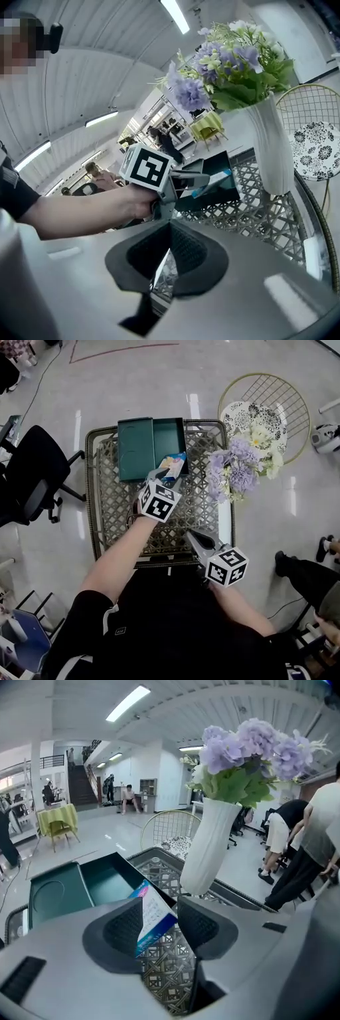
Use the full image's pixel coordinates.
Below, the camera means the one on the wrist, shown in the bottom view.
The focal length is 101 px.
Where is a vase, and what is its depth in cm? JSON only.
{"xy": [208, 843], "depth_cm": 18.5}
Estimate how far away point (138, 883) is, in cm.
24.7
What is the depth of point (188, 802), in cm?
500.6
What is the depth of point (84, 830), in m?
2.12
